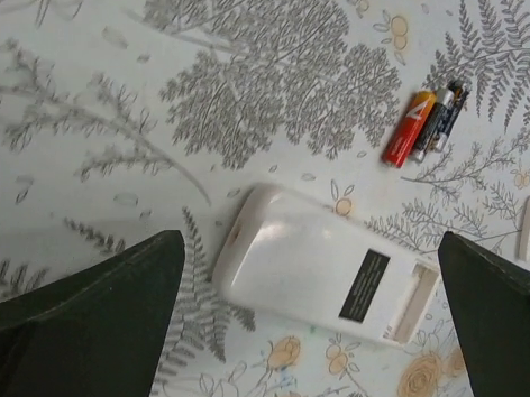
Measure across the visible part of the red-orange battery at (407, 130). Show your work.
Physical size: about 4.4 cm
Edge pixels: (390, 164), (429, 90)
Apparent size = sqrt((429 - 390)^2 + (164 - 90)^2) = 84 px
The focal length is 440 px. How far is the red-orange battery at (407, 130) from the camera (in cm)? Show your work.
Distance from the camera = focal length * physical size / apparent size = 440 * 4.4 / 84 = 23.0 cm
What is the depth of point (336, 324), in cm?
21.7
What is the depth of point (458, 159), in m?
0.267
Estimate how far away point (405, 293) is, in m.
0.248
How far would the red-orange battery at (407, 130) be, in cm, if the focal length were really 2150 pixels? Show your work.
Distance from the camera = focal length * physical size / apparent size = 2150 * 4.4 / 84 = 112.6 cm
